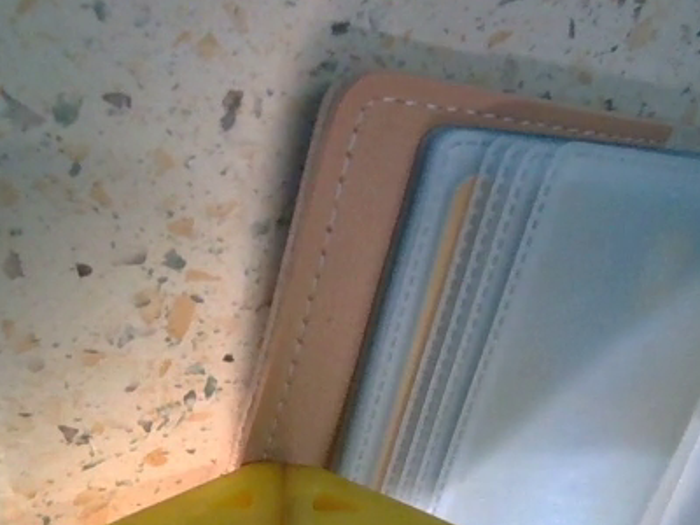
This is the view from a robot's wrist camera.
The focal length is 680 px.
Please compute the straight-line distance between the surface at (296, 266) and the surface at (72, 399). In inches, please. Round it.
about 1 in

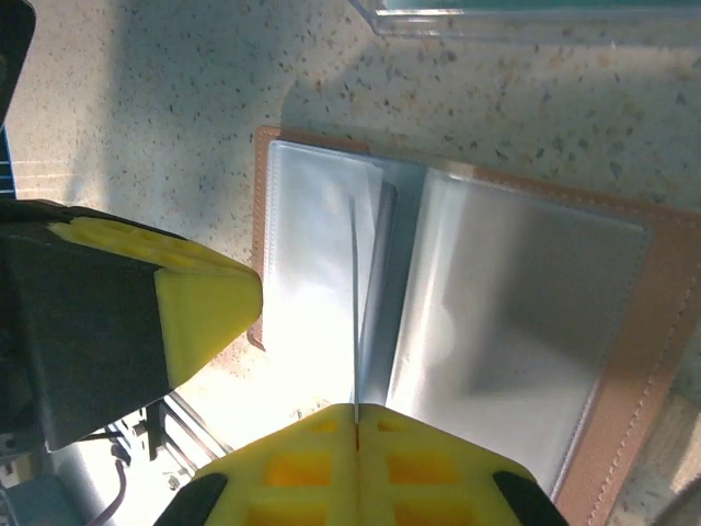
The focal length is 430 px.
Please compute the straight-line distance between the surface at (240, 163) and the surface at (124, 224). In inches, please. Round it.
about 3 in

